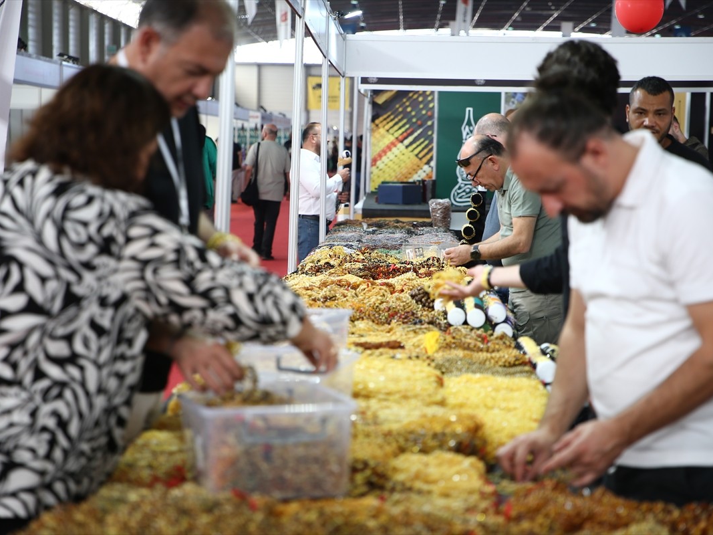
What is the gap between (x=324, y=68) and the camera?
20.1ft

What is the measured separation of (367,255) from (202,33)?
11.5 feet

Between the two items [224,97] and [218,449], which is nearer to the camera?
[218,449]

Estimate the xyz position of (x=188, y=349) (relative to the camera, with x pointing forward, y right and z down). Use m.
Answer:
(1.42, -0.29, 0.14)

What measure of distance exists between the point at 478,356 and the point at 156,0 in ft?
4.88

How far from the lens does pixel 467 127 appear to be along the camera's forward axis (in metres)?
10.1

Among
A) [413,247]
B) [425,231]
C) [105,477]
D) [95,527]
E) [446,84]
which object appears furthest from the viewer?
[446,84]

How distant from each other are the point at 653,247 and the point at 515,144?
30 centimetres

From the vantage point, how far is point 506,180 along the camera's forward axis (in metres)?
3.91

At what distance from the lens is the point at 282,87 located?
29180 millimetres

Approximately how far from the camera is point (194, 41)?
154 centimetres

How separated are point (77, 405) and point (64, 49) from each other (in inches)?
750

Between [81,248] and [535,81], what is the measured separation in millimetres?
1199

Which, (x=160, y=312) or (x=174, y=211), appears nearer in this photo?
(x=160, y=312)

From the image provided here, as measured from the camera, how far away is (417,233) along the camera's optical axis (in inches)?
256

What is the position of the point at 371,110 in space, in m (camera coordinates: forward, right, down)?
(10.62, 0.20, -2.04)

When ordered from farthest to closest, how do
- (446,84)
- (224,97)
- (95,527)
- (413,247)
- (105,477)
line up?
(446,84) > (413,247) > (224,97) > (105,477) > (95,527)

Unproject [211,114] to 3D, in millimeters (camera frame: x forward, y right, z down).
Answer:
(12829, -2284, -2415)

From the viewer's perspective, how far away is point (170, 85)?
1575mm

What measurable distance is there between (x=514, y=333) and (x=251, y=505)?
2.05 m

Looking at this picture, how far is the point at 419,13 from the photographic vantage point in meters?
22.7

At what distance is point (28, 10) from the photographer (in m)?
16.7

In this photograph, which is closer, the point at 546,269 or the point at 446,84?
the point at 546,269
